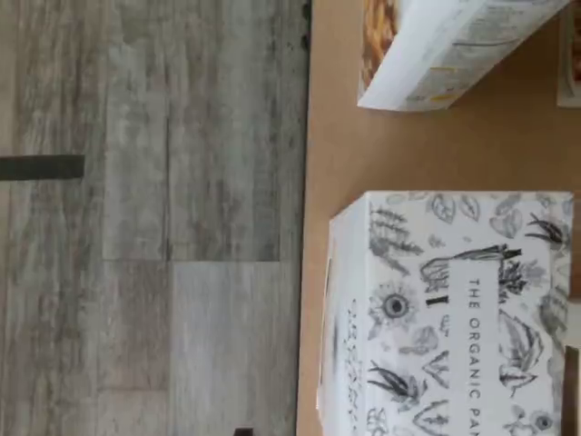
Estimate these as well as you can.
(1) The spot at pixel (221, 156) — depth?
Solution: ~42.6 cm
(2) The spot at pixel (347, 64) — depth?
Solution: ~35.5 cm
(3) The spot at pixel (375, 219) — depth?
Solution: ~16.8 cm
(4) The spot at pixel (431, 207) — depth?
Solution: ~16.7 cm
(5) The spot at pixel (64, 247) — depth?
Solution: ~42.0 cm
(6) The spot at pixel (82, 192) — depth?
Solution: ~42.2 cm
